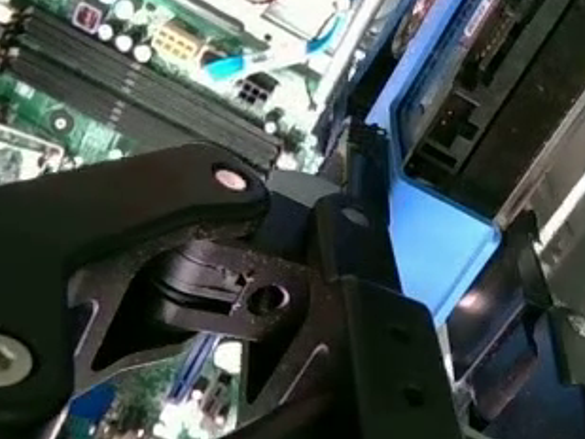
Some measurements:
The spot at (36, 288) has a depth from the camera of 7.8 centimeters.
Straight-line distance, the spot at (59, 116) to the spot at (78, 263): 31.6 centimeters.
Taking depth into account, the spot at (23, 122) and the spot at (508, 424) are 32.7 centimeters apart.
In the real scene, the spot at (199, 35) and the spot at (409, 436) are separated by 30.1 centimeters, point to point.
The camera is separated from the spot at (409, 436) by 7.4 centimeters.
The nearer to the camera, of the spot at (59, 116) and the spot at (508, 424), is the spot at (508, 424).
